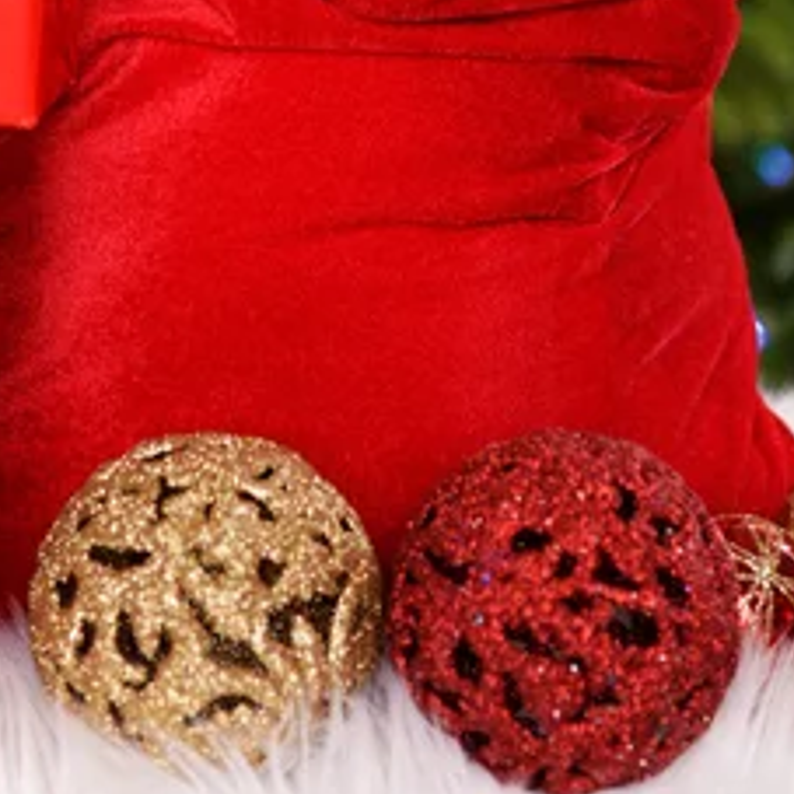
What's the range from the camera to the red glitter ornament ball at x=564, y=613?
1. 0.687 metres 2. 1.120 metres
2.
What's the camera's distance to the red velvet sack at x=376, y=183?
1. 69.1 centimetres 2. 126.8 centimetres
2.
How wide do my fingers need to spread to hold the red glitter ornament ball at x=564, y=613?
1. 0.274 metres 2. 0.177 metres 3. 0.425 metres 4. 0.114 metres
4.
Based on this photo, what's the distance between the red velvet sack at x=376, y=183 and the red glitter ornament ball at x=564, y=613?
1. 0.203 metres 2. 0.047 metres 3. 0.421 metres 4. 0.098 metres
1.
